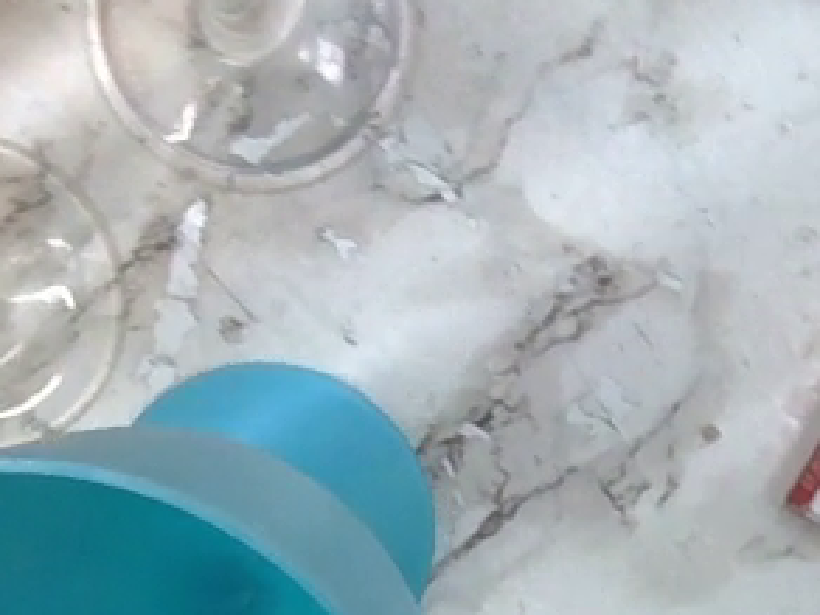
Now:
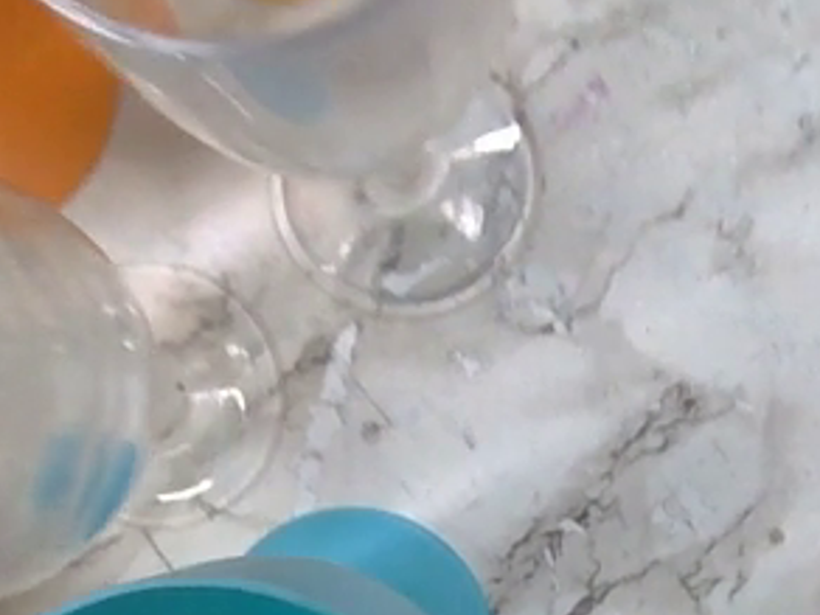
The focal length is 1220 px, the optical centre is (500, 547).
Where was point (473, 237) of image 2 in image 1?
[338, 88]
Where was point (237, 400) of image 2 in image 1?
[64, 297]
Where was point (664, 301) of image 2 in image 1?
[571, 159]
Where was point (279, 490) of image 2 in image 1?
[126, 401]
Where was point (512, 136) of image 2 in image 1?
out of view
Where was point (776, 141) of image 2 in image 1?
out of view
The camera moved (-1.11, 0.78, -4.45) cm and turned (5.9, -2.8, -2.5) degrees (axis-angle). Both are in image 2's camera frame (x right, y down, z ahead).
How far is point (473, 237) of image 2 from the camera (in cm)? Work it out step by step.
Same point in image 1: (338, 88)
Lens distortion: small
With the camera's turn undone = (338, 88) rotated by (-5.9, 2.8, 2.5) degrees = (419, 223)
Parallax in x = 419 - 473 = -54 px
Pixels from centre = 419 - 500 = -81 px
Depth = (focal length · move right - pixels from centre · move ahead) / parallax = (1220 · (-1.11) - (-81) · (-4.45)) / (-54) = (-1354.2 - 360.45) / (-54) = -1714.65 / (-54) = 31.8 cm
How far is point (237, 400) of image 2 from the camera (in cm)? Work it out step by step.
Same point in image 1: (64, 297)
Lens distortion: small
With the camera's turn undone = (64, 297) rotated by (-5.9, 2.8, 2.5) degrees = (145, 412)
Parallax in x = 145 - 237 = -92 px
Pixels from centre = 145 - 500 = -355 px
Depth = (focal length · move right - pixels from centre · move ahead) / parallax = (1220 · (-1.11) - (-355) · (-4.45)) / (-92) = (-1354.2 - 1579.75) / (-92) = -2933.95 / (-92) = 31.9 cm
